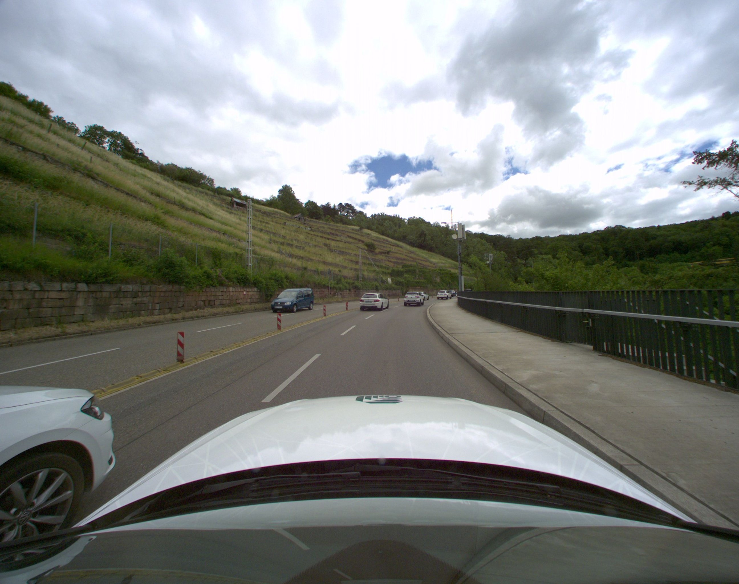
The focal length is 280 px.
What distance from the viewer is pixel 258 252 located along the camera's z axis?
32.4 metres

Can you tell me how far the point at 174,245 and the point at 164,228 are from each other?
22.5 feet

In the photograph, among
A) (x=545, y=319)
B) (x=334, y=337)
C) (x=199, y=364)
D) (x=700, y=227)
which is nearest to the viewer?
(x=199, y=364)

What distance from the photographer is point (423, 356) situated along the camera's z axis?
667 cm

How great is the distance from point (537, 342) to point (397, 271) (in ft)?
199

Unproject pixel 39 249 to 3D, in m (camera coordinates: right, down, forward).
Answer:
(-11.73, -1.40, 9.67)

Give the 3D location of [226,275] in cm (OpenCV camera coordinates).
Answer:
(-1008, -98, 1884)

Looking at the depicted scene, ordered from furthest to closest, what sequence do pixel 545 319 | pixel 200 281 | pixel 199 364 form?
1. pixel 200 281
2. pixel 545 319
3. pixel 199 364

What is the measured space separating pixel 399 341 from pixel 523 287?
635 cm

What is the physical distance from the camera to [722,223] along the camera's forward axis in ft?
31.7

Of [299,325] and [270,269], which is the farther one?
[270,269]

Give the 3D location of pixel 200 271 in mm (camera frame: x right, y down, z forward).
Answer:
(-10285, -1090, 16278)

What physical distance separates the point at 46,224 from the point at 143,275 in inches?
136

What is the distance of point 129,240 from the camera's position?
14650 mm

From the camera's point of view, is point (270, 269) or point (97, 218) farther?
point (270, 269)

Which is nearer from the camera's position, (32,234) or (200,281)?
(32,234)

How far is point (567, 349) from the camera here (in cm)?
615

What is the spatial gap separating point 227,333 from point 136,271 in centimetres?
613

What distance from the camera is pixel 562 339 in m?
7.05

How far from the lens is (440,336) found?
948cm

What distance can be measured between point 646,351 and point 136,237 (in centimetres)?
2091

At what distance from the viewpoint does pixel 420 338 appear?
9207mm

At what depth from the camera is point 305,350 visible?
7.26 meters
